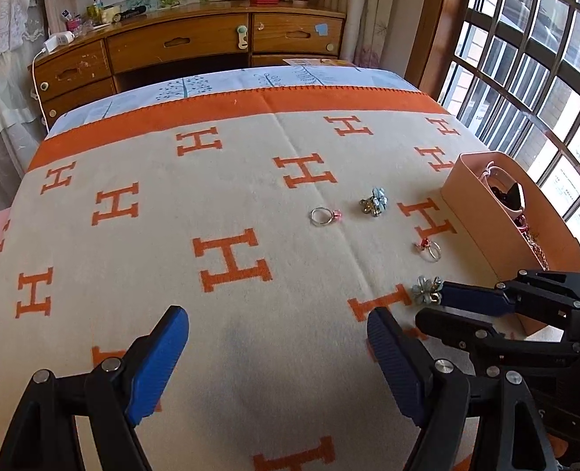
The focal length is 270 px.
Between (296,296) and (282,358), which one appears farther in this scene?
(296,296)

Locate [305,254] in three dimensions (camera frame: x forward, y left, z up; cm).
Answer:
(18.8, -1.1, -1.3)

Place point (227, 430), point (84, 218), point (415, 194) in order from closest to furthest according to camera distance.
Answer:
point (227, 430) < point (84, 218) < point (415, 194)

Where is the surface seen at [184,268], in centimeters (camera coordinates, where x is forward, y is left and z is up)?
(17.2, 7.1, -2.2)

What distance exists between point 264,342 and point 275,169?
0.150 m

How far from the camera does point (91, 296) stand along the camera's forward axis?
0.150 m

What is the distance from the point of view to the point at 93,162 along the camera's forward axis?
231 mm

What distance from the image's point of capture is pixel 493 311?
13.8cm

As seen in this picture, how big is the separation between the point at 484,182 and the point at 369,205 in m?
0.135

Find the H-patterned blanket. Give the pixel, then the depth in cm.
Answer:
[144, 258], 17.3 cm

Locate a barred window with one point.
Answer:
(540, 73)

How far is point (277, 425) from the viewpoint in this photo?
121 millimetres

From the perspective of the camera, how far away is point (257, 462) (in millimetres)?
106

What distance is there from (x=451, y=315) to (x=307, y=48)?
3.226 feet

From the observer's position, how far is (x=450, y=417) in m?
0.050

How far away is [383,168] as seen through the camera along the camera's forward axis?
0.254 m

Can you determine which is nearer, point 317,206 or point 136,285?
point 136,285

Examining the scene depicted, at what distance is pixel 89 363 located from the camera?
123 mm

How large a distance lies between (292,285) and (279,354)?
0.046m
